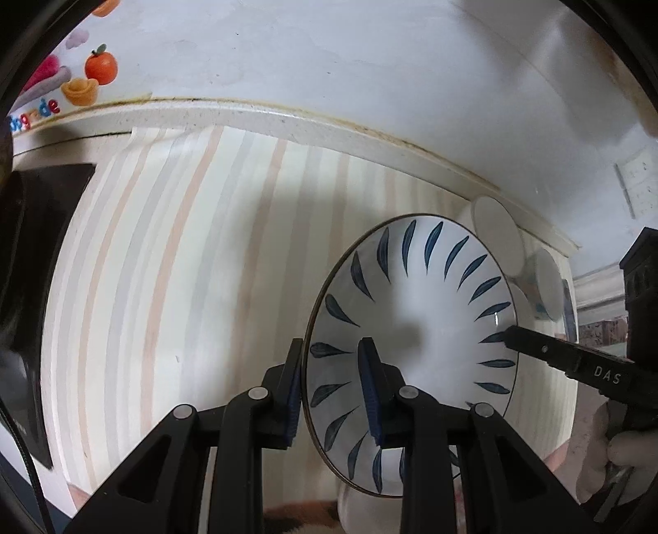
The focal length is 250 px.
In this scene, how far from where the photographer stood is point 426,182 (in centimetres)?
31.0

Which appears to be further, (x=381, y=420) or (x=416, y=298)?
(x=416, y=298)

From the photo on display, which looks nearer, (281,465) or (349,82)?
(281,465)

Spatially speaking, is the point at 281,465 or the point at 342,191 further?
the point at 342,191

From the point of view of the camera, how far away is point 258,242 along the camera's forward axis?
0.740 feet

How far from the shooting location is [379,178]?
28.7 centimetres

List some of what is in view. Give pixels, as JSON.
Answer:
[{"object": "plate", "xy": [411, 329]}]

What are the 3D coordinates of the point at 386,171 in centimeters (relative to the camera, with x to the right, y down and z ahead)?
(7.1, -13.5, 29.3)

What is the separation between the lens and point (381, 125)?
0.819 feet

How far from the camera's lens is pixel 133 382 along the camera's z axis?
158mm

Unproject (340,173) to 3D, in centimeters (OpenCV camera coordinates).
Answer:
(1.1, -11.9, 27.1)

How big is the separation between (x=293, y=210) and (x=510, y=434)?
242 mm

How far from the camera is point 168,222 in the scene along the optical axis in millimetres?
204

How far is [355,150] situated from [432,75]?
13.2 centimetres

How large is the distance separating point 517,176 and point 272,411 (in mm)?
413

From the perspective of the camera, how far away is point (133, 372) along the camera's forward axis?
0.16m

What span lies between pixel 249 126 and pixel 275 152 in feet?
0.15

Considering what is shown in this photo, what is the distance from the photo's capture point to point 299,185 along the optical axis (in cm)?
25.3
